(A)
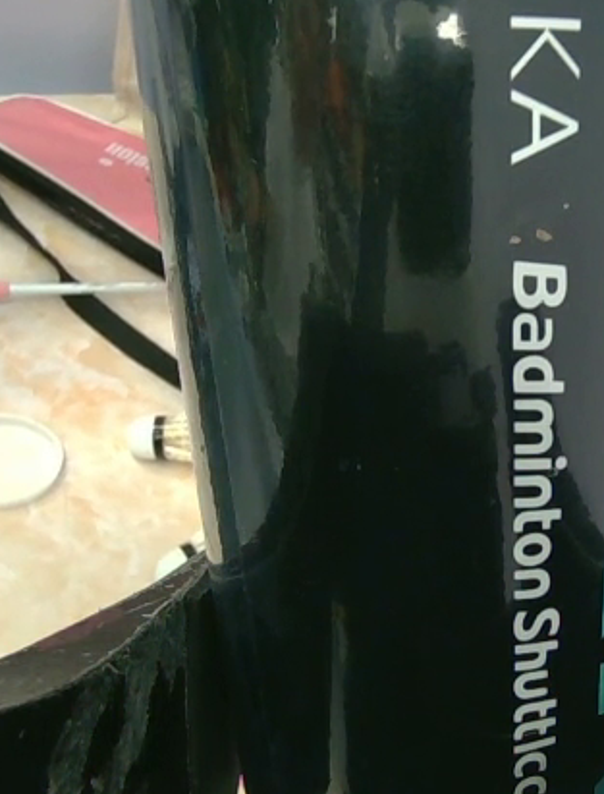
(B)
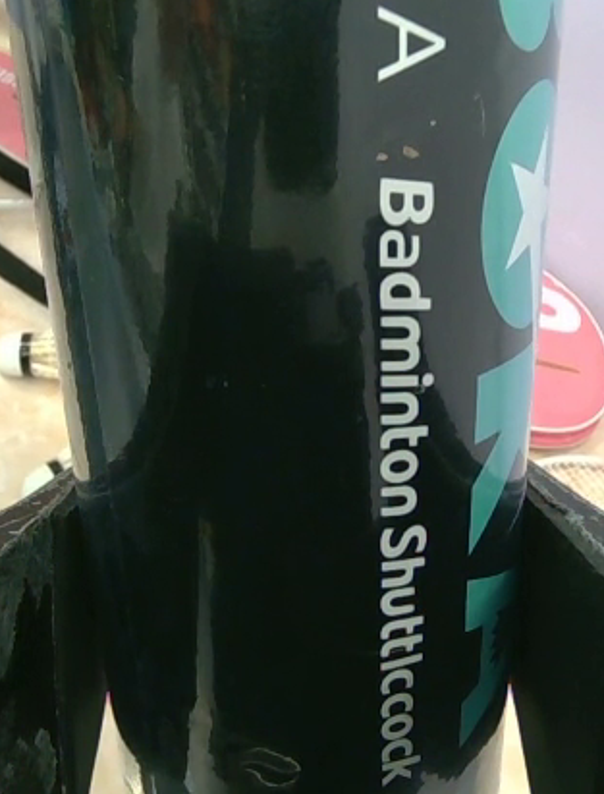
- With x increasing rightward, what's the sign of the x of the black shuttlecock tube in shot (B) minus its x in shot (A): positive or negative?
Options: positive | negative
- negative
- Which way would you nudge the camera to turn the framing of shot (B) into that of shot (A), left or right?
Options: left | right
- left
